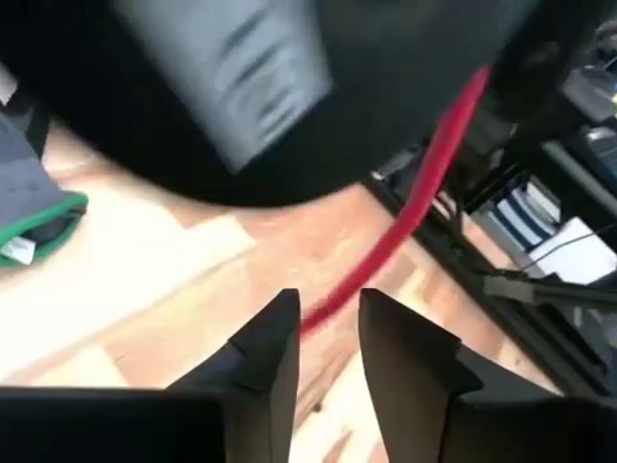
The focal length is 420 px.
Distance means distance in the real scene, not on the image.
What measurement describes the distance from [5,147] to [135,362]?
0.17 m

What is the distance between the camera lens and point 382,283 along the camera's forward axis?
1.449ft

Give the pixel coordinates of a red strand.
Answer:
(431, 169)

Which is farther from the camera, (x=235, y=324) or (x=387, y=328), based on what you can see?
(x=235, y=324)

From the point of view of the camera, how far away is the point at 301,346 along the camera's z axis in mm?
328

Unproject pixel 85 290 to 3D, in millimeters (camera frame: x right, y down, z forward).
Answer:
(-143, 37, 256)

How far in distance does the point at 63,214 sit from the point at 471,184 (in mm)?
423

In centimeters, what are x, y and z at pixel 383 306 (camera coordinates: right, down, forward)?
(1.6, 1.6, 9.0)

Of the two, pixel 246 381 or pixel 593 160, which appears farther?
pixel 593 160

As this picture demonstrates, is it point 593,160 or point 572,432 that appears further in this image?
point 593,160

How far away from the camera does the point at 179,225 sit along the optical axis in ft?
1.09

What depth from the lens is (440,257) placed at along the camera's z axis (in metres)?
0.53

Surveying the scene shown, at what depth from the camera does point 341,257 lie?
0.43 metres

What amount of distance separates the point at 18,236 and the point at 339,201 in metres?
0.34

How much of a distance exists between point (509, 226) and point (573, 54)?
325.4cm

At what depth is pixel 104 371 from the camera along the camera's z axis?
23.3cm

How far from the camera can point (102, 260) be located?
275 mm

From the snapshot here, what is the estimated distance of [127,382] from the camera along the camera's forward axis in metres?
0.24
